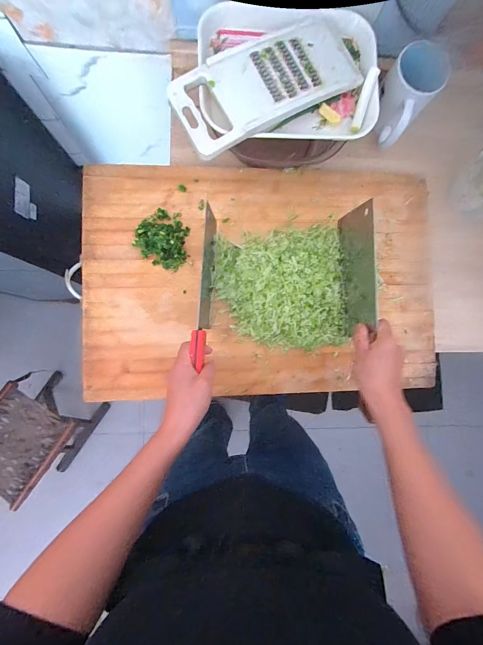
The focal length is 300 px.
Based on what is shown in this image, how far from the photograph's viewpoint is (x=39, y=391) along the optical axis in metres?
1.124

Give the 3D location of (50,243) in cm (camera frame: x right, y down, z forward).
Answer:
(-43.4, -18.0, 67.7)

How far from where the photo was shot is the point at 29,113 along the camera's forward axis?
0.611 m

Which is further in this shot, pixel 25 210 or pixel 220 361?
pixel 25 210

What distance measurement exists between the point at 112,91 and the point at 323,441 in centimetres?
129.0

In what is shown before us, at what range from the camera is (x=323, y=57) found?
41.5cm

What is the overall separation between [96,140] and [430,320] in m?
0.809

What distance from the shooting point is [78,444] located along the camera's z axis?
3.793ft

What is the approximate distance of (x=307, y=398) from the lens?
1238 millimetres

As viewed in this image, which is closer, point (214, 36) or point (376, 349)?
point (376, 349)

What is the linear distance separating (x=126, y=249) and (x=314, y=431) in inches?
41.96

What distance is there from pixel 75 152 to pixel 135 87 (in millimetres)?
231

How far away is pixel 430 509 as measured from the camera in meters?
0.291

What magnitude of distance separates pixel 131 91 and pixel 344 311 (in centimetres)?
66.6

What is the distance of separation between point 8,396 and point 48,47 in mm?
868

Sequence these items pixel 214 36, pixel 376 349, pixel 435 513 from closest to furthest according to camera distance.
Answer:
pixel 435 513, pixel 376 349, pixel 214 36

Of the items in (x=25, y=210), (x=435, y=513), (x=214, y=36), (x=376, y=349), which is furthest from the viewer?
(x=25, y=210)

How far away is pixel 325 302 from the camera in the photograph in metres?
0.471

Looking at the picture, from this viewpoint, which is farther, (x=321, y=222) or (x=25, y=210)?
(x=25, y=210)

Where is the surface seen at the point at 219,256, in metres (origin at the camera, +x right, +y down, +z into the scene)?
(-0.035, -0.103, 0.467)

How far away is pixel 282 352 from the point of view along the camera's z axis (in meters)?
0.477

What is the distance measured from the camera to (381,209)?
19.51 inches

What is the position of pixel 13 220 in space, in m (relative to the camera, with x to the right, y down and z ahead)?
(-0.439, -0.196, 0.574)
